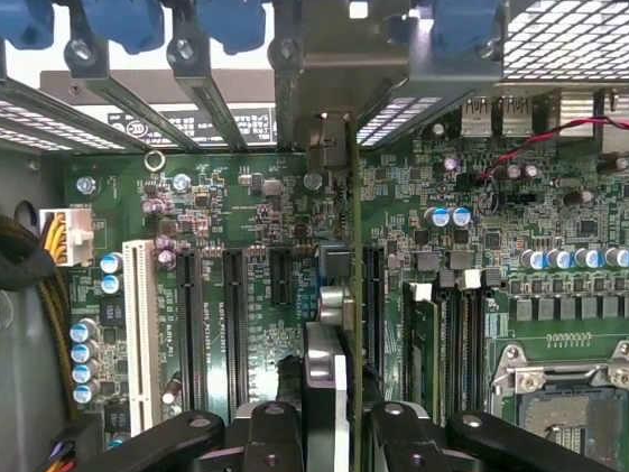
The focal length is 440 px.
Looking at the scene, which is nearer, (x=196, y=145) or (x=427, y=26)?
(x=427, y=26)

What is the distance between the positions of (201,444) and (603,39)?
0.15 m

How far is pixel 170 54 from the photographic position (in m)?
0.09

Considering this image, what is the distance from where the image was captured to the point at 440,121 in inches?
7.50

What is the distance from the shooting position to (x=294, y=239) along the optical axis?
7.84 inches

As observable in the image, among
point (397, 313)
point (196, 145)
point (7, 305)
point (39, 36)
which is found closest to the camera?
point (39, 36)

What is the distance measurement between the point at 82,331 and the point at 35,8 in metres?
0.15

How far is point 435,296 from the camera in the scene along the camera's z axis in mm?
197

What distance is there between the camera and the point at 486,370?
0.683ft

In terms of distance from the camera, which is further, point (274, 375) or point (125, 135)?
point (274, 375)

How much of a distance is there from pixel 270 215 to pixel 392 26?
0.393 ft

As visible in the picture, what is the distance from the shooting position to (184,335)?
0.643ft

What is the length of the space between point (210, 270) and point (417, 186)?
0.332 ft

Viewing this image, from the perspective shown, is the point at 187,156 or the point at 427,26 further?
the point at 187,156

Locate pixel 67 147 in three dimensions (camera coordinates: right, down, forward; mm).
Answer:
(-97, -35, 169)

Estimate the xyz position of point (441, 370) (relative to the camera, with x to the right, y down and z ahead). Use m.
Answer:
(0.058, 0.062, 0.203)

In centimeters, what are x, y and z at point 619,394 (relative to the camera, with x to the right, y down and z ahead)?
(14.6, 7.6, 21.3)

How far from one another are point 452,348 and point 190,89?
165mm

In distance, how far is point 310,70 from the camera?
0.10m

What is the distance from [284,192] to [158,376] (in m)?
0.10

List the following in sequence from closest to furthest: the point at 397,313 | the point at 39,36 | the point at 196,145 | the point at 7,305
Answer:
1. the point at 39,36
2. the point at 7,305
3. the point at 196,145
4. the point at 397,313

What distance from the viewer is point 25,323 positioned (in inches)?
6.77

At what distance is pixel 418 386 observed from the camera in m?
0.20
